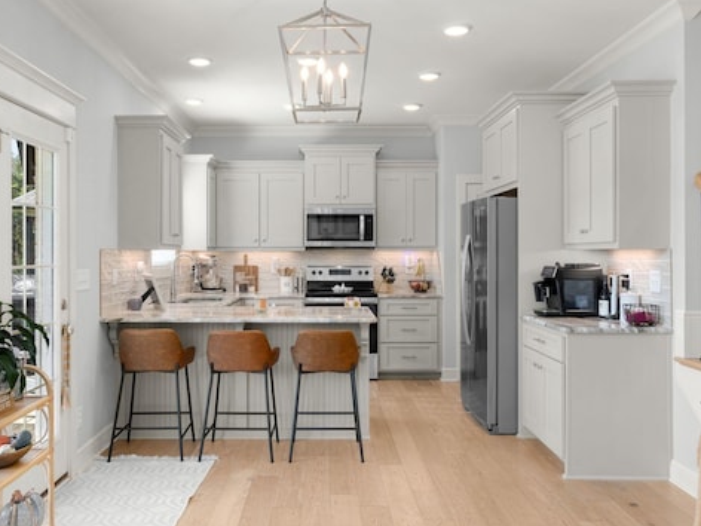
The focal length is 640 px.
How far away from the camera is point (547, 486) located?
12.7 ft

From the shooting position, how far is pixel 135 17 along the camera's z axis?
3.96m

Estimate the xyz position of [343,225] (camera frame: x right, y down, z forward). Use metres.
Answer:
(-0.08, -0.43, 7.20)

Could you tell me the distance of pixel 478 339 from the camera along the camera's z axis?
203 inches

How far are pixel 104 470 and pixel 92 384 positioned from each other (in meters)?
0.57

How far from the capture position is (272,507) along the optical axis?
346 cm

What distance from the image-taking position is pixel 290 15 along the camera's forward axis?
400 centimetres

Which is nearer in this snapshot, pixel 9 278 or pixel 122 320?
pixel 9 278

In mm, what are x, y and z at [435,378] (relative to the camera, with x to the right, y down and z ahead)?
(938, 1268, 7128)

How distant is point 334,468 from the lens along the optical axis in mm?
4118

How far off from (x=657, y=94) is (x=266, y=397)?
320 cm

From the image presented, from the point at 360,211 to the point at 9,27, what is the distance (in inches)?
177

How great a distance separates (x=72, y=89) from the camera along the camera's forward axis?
12.4 ft

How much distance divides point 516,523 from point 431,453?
1.19 m

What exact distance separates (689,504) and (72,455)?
3548 millimetres

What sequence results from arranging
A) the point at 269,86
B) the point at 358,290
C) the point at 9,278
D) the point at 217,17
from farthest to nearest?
the point at 358,290
the point at 269,86
the point at 217,17
the point at 9,278

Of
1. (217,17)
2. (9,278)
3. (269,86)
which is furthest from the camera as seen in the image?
(269,86)

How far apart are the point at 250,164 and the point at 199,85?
1.74 meters

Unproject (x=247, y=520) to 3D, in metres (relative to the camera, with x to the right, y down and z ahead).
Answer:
(-0.53, 1.32, 3.28)

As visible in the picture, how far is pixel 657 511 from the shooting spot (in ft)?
11.5

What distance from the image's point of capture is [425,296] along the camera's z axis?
23.1ft

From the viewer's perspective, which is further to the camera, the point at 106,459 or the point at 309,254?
the point at 309,254

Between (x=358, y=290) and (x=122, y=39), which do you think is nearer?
(x=122, y=39)
